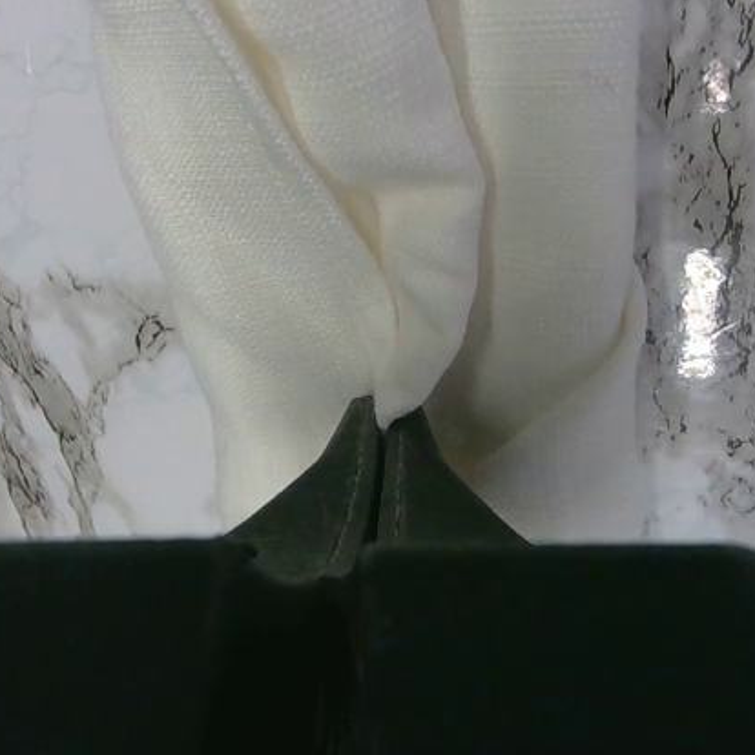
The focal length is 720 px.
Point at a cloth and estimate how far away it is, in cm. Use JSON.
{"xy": [371, 79], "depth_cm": 11.3}
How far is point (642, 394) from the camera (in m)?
0.145
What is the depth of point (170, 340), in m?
0.171
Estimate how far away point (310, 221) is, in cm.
12.8
